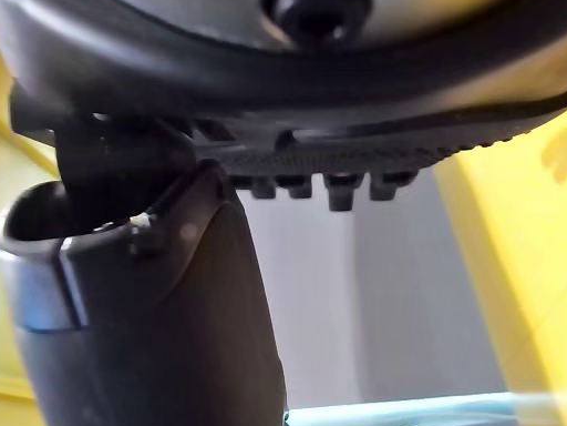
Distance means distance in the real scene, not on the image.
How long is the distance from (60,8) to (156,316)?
5.1 cm

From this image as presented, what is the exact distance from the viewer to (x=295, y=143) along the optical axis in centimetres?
7.6

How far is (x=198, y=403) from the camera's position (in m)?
0.07

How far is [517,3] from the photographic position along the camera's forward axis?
2.04 inches

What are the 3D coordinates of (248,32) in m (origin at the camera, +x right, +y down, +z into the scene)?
(-0.005, -0.028, 0.052)

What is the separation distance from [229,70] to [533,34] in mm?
48

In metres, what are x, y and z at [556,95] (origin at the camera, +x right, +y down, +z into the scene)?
(0.054, -0.023, 0.066)

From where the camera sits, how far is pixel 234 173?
0.10m

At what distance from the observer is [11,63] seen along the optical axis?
60mm

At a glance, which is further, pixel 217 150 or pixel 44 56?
pixel 217 150

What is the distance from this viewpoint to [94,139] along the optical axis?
0.07 metres

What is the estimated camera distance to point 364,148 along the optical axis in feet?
0.25

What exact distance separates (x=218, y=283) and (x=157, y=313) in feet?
0.05

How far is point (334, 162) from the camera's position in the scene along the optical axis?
0.09 metres

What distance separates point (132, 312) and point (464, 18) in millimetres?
72

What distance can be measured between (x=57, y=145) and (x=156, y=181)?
0.02 metres

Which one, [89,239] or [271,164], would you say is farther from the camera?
[271,164]

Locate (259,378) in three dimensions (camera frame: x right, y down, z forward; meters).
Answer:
(-0.006, 0.041, 0.082)

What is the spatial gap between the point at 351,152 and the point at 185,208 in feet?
0.13

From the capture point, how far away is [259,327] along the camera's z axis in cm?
8.6

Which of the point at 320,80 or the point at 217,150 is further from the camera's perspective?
the point at 217,150
